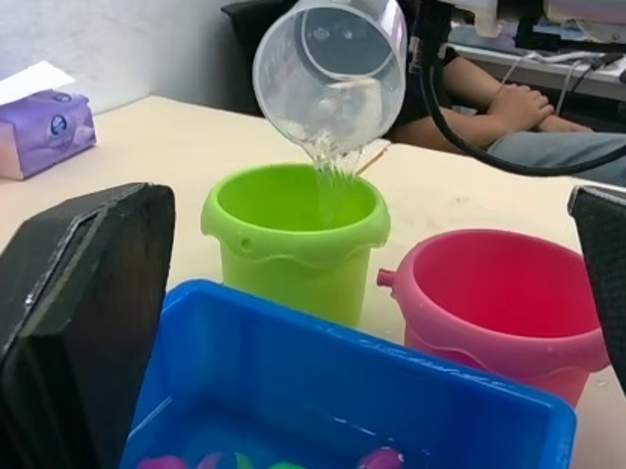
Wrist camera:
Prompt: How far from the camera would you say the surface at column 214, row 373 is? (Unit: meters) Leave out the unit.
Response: 0.309

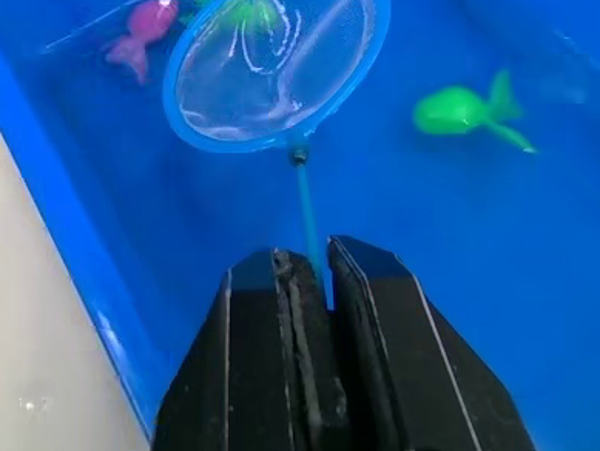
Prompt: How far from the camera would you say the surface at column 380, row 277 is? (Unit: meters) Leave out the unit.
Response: 0.075

